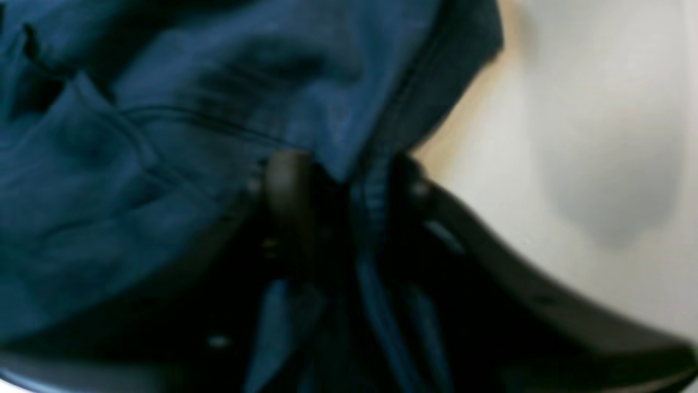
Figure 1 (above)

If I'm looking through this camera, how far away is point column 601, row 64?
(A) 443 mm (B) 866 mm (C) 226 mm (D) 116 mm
(D) 116 mm
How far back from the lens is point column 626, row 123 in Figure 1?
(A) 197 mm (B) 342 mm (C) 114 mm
(C) 114 mm
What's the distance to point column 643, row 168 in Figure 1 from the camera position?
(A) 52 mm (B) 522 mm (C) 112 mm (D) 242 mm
(C) 112 mm
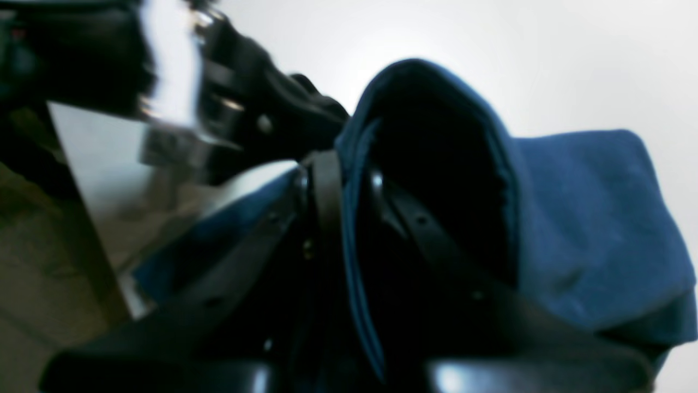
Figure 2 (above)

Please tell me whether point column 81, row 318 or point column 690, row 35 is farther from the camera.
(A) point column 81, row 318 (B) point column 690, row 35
(A) point column 81, row 318
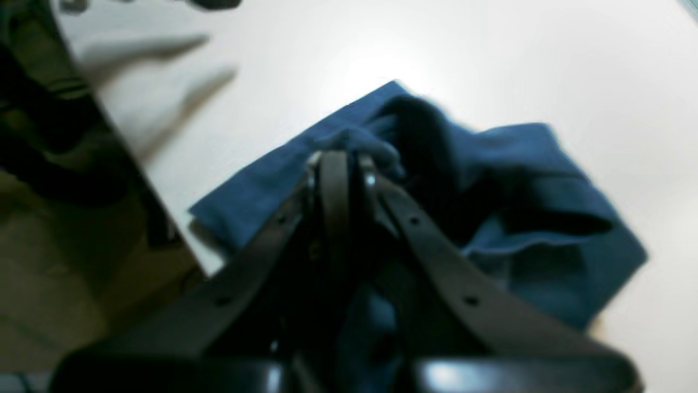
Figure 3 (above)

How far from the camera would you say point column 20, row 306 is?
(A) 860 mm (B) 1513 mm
(A) 860 mm
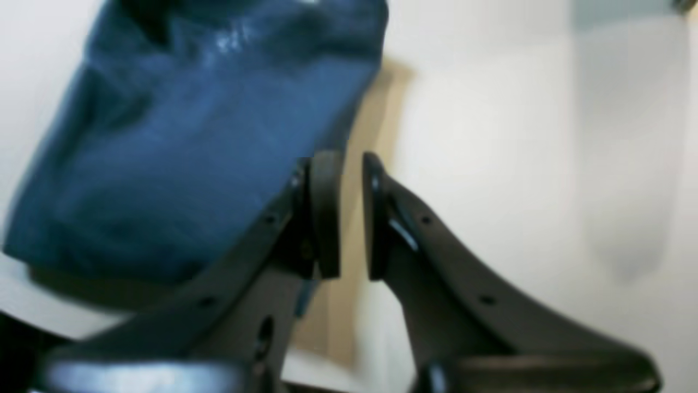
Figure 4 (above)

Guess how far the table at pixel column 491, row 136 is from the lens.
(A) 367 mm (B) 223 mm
(B) 223 mm
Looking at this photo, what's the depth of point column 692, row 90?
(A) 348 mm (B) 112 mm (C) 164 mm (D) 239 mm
(D) 239 mm
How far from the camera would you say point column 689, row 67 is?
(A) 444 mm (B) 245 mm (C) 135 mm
(B) 245 mm
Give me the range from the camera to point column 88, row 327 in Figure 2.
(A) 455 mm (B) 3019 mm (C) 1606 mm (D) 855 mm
(D) 855 mm
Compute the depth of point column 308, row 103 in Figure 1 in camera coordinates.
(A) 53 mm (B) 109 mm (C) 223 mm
(B) 109 mm
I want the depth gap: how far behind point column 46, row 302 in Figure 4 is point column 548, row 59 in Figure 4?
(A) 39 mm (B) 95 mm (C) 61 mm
(C) 61 mm
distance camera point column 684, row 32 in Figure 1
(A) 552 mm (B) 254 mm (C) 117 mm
(C) 117 mm
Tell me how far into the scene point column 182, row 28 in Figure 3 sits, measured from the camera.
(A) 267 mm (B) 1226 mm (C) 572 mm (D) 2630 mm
(A) 267 mm
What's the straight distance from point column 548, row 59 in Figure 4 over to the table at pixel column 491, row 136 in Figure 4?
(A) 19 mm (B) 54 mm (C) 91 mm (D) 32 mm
(C) 91 mm
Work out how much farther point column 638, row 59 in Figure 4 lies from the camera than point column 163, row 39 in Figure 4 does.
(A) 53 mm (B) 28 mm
(A) 53 mm
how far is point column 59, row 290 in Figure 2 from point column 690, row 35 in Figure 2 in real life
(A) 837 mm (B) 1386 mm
(B) 1386 mm
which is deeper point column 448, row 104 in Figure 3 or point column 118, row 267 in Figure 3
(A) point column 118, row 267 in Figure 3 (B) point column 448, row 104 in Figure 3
(A) point column 118, row 267 in Figure 3
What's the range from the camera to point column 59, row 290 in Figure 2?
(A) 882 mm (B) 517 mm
(A) 882 mm
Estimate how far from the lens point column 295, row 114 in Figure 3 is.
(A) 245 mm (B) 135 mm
(A) 245 mm
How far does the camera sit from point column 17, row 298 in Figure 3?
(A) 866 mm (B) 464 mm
(A) 866 mm
